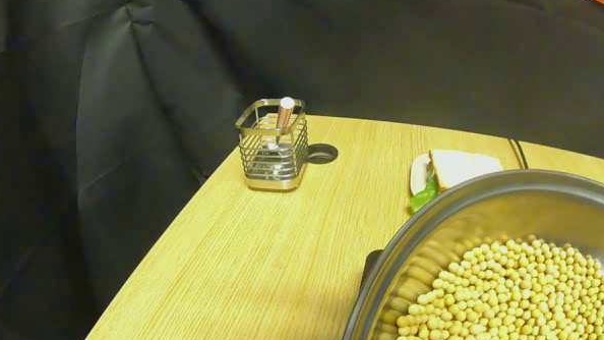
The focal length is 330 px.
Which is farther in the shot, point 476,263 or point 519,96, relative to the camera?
point 519,96

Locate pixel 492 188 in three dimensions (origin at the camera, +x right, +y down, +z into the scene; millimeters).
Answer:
(113, 10, 169)

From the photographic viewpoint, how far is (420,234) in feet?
0.501

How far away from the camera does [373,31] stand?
504 millimetres

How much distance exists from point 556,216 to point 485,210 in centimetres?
6.9

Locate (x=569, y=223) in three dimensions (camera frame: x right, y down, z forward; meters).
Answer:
(0.200, 0.037, 0.178)

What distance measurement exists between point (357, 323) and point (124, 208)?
688mm

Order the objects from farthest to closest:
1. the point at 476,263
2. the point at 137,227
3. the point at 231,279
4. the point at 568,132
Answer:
the point at 137,227, the point at 568,132, the point at 231,279, the point at 476,263

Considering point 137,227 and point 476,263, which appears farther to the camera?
point 137,227

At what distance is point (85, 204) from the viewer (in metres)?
0.559

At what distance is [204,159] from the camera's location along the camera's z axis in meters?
0.802

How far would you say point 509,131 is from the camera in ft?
1.770

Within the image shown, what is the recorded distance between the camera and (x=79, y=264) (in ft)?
1.810

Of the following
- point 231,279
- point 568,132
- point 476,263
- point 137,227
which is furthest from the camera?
point 137,227

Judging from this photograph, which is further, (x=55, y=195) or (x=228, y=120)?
(x=228, y=120)

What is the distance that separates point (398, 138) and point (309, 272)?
33.2 cm

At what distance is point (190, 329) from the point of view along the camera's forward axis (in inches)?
12.18

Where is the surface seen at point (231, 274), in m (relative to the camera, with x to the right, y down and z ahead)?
(-0.089, 0.147, 0.380)

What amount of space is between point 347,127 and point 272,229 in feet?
0.958

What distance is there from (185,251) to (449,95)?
531 mm

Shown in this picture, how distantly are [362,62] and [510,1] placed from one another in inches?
11.94

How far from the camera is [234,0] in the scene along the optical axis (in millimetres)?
527

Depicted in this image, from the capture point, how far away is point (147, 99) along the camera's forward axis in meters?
0.662
